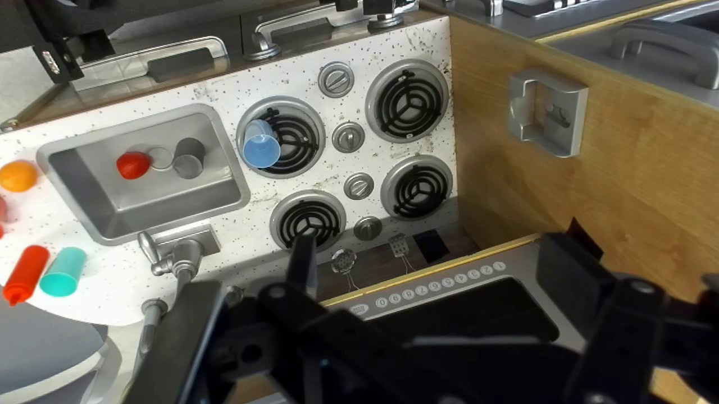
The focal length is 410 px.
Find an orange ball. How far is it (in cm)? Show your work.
Location: (18, 173)
Edges: (18, 160), (18, 192)
Size in pixels = 192 − 160 = 32 px
True size ≈ 4.1 cm
Depth = focal length × true size ÷ size in pixels = 410 × 4.1 ÷ 32 = 52.5 cm
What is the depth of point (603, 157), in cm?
37.2
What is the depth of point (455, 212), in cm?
77.5
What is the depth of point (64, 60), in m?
0.349
